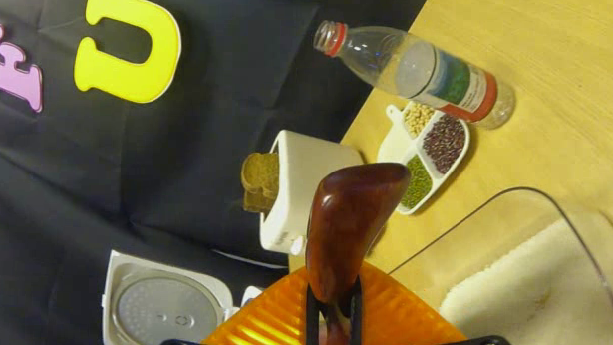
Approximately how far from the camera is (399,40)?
247mm

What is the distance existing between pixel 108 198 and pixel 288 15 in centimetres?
92.5

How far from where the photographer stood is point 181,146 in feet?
2.832

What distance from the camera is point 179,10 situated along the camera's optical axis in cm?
62.4

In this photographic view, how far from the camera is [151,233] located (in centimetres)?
110.8

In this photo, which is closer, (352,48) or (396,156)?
(352,48)

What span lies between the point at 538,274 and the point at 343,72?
2.177 ft

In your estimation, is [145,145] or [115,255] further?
[145,145]

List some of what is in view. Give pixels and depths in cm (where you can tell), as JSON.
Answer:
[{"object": "water bottle", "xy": [418, 72]}, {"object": "wooden spoon", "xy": [343, 233], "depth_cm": 9.9}, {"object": "table", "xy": [587, 24], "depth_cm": 19.4}, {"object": "toaster", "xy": [298, 188], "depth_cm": 45.4}]

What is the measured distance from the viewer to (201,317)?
1.651 ft

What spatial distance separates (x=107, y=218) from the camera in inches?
42.12

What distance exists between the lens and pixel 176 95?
0.766 meters

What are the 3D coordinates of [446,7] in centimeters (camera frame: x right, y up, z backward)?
(24.0, 31.7, -44.9)

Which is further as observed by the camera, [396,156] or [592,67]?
[396,156]

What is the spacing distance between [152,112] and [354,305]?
0.843 m

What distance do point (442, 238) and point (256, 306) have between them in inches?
12.63

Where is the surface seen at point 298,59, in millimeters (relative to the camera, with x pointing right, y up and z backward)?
(-22, 301, -719)

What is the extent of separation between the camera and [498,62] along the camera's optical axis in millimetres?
327
